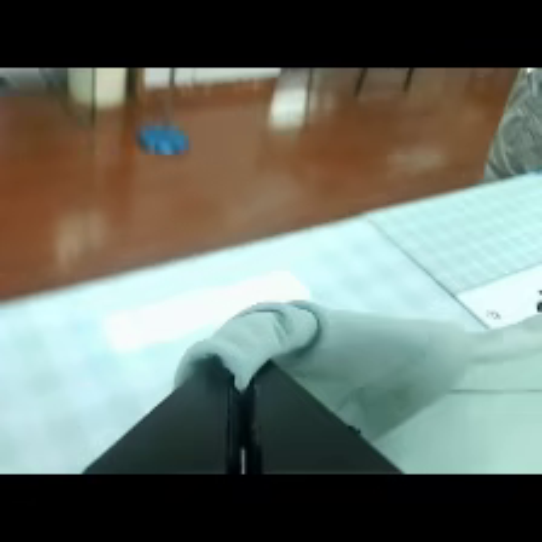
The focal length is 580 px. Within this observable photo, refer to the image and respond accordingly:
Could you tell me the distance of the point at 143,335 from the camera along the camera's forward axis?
831 mm

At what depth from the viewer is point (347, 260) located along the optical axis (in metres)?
1.066

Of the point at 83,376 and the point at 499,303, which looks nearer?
the point at 83,376

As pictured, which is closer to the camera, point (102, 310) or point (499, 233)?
point (102, 310)

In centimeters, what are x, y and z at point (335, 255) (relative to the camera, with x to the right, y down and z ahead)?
(15.2, -4.6, 107.0)

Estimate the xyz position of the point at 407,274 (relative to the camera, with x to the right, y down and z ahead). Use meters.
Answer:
(0.286, -0.011, 1.072)

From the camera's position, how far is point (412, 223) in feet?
3.963

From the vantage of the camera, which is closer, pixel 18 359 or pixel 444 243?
pixel 18 359

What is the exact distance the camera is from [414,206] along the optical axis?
49.49 inches

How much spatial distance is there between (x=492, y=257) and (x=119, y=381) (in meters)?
0.795

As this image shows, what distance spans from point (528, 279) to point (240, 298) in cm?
59.9

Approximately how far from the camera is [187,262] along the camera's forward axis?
3.179 ft

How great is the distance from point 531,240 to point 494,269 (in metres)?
0.176

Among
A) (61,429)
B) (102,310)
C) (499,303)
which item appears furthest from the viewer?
(499,303)

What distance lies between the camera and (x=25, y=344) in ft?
2.539

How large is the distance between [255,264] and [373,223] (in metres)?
0.307

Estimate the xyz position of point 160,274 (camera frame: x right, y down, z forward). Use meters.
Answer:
(-0.147, -0.009, 0.933)

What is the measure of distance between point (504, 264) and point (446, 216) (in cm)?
16.7

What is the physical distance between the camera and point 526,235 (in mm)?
1263

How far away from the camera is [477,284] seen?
3.592 ft

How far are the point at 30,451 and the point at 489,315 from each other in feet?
2.557

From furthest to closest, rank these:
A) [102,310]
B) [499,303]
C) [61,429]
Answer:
[499,303], [102,310], [61,429]

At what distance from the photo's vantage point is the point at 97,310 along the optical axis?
0.847 meters
